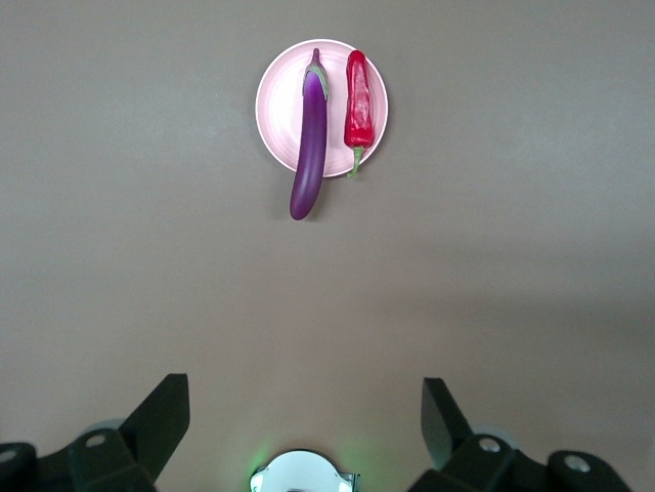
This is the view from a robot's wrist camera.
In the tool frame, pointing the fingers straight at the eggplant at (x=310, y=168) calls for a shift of 1.9 cm to the left and 14.2 cm up.
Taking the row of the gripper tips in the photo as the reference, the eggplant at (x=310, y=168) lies above it.
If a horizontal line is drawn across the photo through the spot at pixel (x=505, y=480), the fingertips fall above it.
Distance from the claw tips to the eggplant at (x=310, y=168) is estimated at 43.6 cm.
